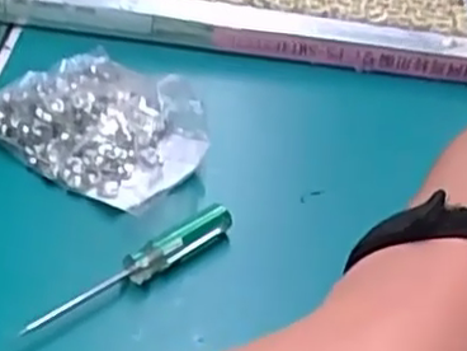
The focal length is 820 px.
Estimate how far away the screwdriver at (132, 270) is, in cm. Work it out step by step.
Edge pixels: (21, 335), (230, 214)
True size across the view ≈ 10.4 cm
Apparent size = √((230 − 21)² + (335 − 214)²) = 241 px
Depth = focal length × true size ÷ apparent size = 820 × 10.4 ÷ 241 = 35.4 cm
